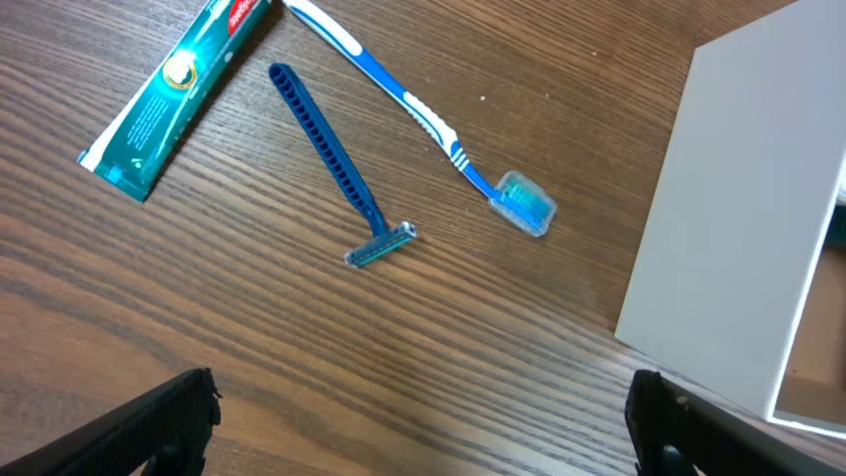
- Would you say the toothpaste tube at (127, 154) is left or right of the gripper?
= left
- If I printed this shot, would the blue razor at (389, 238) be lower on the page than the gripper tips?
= no
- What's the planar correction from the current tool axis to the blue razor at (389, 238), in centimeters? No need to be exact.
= left by 2; down by 3
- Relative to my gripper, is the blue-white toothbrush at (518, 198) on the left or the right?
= right
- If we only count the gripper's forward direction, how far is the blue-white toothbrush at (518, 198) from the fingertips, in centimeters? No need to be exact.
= 15
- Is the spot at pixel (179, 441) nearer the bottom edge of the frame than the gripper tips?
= yes
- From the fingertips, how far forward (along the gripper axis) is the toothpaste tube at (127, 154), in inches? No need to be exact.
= 6
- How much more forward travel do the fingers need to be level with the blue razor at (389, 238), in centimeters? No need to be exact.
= 14
